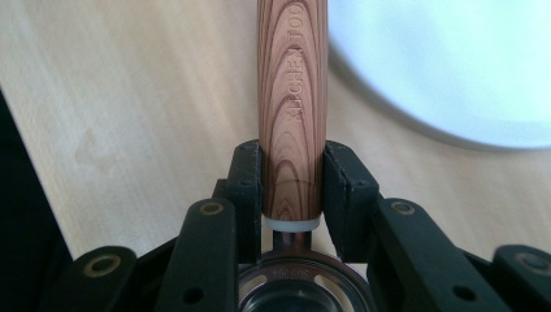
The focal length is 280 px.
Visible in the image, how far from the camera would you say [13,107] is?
0.418ft

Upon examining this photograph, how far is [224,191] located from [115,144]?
2.99 inches

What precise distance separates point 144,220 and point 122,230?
1.1 cm

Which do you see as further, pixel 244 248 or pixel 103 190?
pixel 103 190

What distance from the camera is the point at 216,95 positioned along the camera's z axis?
0.429 feet

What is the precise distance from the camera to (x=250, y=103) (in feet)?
0.430

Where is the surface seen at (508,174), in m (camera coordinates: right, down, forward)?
(0.112, 0.009, 0.134)

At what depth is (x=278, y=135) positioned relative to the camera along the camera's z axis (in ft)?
0.295

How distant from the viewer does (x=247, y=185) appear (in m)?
0.075

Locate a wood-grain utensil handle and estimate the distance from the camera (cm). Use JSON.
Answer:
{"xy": [290, 98], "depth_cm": 8.8}

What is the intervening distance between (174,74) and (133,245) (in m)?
0.080

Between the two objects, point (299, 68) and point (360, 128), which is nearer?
point (299, 68)

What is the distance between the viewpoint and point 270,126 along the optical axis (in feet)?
0.297

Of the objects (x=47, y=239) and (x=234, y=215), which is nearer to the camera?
(x=234, y=215)

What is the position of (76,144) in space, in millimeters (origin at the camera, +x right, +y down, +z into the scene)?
(-90, -5, 127)

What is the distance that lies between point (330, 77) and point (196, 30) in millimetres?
66

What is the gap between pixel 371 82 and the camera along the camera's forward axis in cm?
12.2

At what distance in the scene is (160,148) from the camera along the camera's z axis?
0.129 meters
